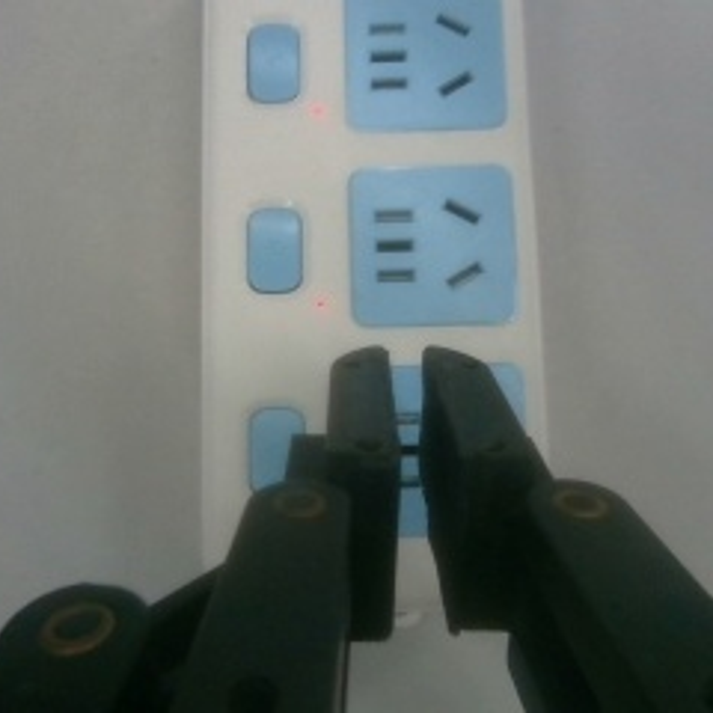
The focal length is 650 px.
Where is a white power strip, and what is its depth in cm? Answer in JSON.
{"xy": [366, 221], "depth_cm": 13.5}
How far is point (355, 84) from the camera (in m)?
0.138
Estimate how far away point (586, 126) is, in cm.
16.7
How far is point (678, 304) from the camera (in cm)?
16.2
